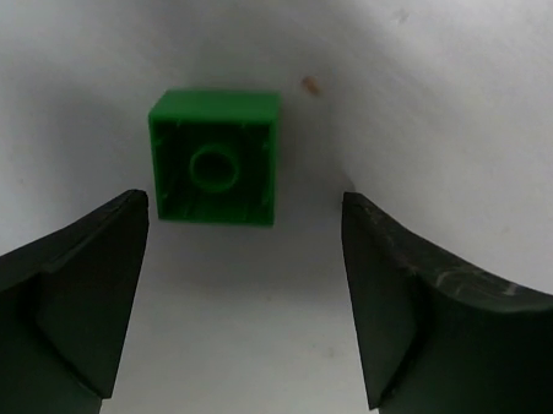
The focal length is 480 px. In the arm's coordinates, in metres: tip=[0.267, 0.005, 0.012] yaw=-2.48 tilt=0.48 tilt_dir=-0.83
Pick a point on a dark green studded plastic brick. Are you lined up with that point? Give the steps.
Dark green studded plastic brick: at (212, 137)
Where the gripper would land: (242, 203)
Offset right in the image ≈ -0.007 m
Offset up in the image ≈ 0.027 m
Image right, in the arm's axes = (cos(yaw), sin(yaw)) = (cos(-2.48), sin(-2.48)) = (-0.789, -0.614)
Image up, in the arm's axes = (-sin(yaw), cos(yaw)) = (0.614, -0.789)
Move = offset right · image right + offset up · image up = -0.007 · (-0.789, -0.614) + 0.027 · (0.614, -0.789) = (0.022, -0.017) m
Target = tip + move = (0.267, 0.005) + (0.022, -0.017) = (0.289, -0.012) m
Length of the move = √(0.022² + (-0.017)²) = 0.028 m
Lined up (within 0.02 m)? 0.028 ≥ 0.02, so no
